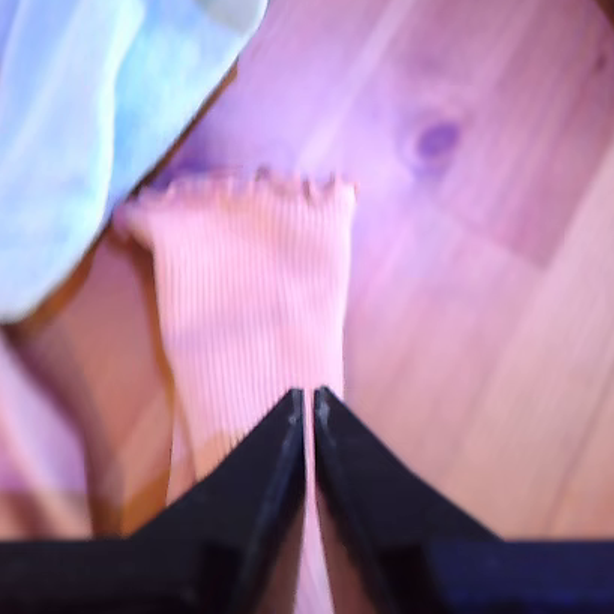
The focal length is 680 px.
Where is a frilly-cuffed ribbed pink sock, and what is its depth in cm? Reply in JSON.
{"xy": [251, 257], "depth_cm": 19.9}
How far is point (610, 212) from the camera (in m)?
0.238
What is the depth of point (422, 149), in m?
0.233
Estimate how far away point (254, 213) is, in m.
0.198
